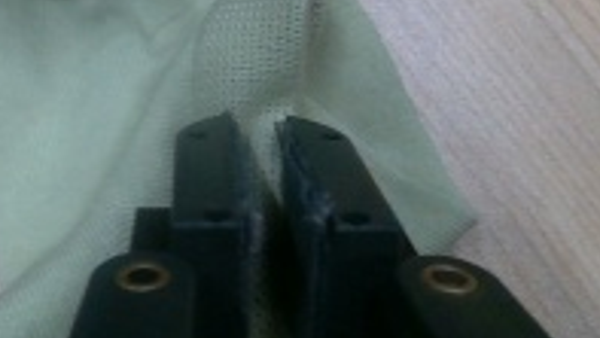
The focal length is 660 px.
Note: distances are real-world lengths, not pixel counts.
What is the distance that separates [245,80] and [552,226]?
0.062 meters

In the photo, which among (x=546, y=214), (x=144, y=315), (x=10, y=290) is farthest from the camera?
(x=546, y=214)

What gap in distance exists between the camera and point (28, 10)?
0.099 meters

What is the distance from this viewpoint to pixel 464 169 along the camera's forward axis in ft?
0.399

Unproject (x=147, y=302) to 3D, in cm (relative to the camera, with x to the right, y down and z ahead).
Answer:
(-1.5, 1.3, 6.4)

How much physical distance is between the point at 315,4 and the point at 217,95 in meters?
0.020

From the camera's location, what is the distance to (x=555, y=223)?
0.123m

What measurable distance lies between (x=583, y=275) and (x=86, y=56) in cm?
9.1

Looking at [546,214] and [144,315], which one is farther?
[546,214]

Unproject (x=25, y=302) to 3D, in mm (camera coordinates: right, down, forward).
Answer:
(-36, 18, 84)

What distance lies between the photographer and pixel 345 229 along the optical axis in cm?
7.5

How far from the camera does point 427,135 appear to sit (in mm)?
115

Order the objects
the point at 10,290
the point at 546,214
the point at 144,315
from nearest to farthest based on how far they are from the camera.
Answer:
1. the point at 144,315
2. the point at 10,290
3. the point at 546,214

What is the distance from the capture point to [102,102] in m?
0.098

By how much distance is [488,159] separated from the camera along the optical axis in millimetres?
125

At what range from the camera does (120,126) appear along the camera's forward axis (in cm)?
9.7

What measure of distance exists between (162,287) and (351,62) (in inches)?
2.00

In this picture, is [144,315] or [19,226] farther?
[19,226]

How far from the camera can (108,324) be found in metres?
0.061

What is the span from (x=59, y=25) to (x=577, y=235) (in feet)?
0.310

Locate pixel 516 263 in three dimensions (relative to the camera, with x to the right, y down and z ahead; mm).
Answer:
(36, 16, 120)
